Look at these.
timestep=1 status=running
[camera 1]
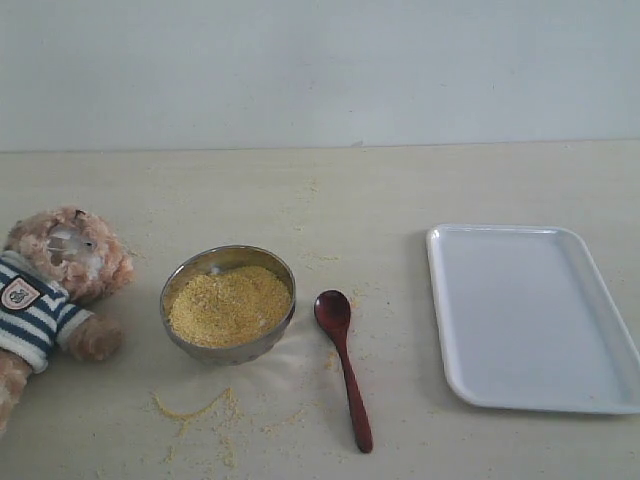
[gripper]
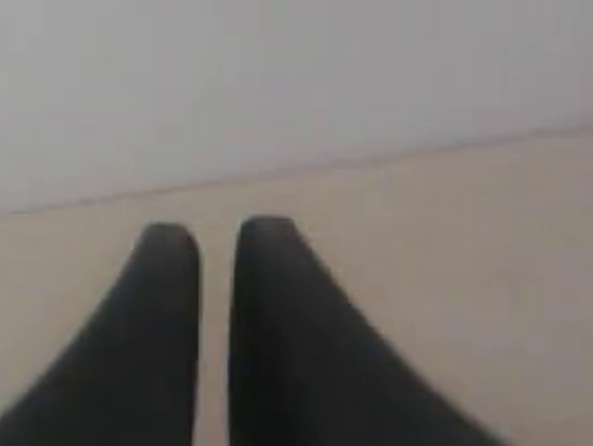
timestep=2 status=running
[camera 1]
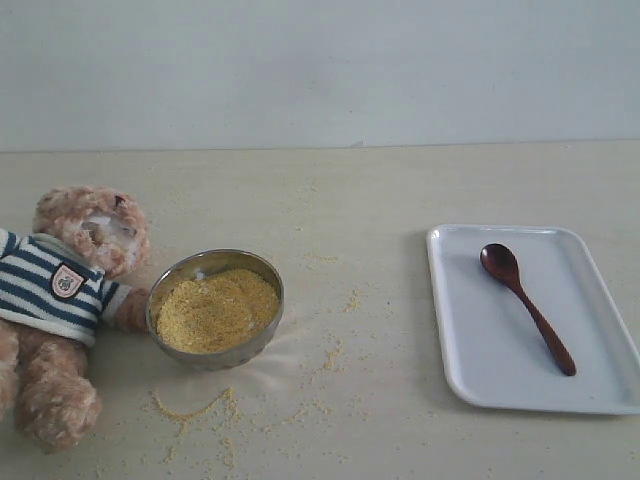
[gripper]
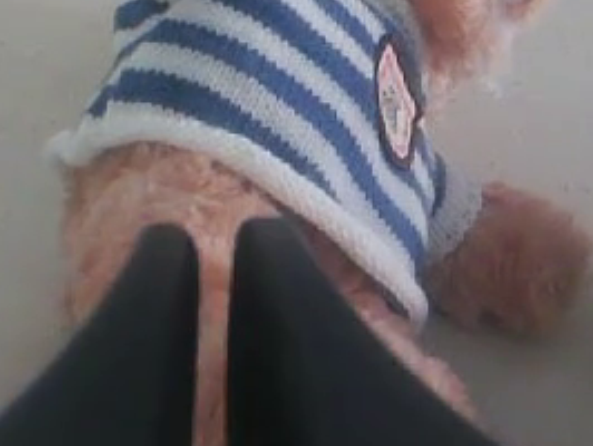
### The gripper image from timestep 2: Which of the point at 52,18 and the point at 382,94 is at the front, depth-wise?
point at 382,94

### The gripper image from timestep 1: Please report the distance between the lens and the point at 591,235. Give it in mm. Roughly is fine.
561

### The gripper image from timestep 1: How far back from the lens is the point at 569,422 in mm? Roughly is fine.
490

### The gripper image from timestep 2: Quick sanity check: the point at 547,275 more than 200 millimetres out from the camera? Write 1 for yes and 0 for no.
1

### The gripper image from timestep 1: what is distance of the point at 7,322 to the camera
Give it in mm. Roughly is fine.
628

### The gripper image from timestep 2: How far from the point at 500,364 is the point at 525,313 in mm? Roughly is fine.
18

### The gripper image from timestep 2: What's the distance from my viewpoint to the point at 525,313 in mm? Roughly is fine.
364

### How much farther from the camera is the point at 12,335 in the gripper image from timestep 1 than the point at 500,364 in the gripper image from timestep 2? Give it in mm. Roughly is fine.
260

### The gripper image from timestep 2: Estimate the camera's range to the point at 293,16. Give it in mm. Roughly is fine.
273

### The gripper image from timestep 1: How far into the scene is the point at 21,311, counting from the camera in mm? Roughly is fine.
632

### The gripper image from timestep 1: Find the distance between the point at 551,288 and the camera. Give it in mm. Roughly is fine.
543

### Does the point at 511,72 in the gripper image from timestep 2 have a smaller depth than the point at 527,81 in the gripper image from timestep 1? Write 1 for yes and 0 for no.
1

